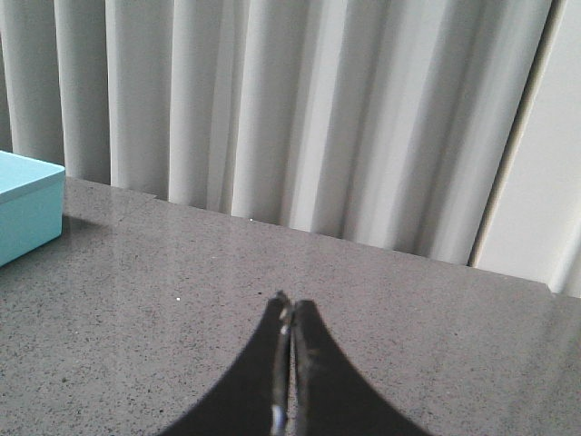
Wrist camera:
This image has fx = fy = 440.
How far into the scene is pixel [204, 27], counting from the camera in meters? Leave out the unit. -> 0.698
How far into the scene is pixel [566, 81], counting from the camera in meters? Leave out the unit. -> 0.592
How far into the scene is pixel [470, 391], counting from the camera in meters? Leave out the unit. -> 0.469
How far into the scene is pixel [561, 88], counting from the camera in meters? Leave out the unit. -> 0.597
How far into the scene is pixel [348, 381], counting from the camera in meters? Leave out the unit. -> 0.076
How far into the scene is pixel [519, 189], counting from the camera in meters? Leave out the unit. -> 0.658
